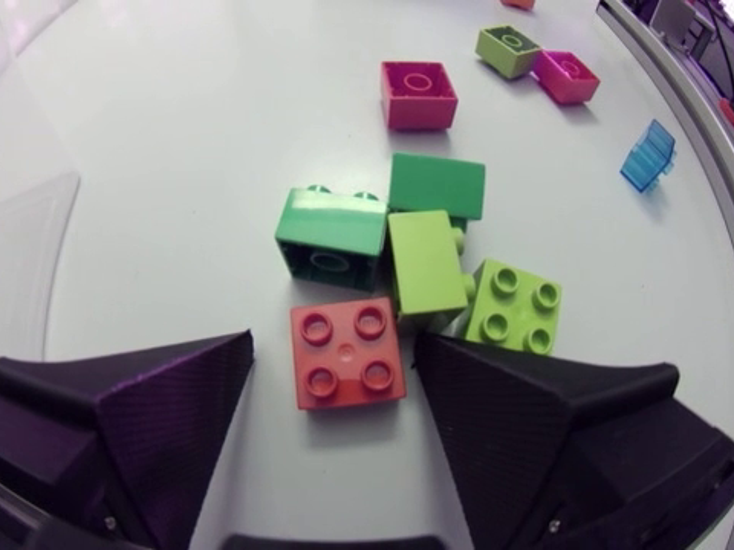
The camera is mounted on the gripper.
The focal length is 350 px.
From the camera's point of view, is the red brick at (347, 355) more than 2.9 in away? yes
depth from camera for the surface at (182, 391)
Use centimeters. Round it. 6 cm
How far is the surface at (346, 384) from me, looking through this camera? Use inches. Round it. 4 in
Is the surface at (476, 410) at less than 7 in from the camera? yes
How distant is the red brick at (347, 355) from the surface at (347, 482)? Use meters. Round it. 0.05 m
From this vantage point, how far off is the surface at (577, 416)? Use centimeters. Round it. 4 cm
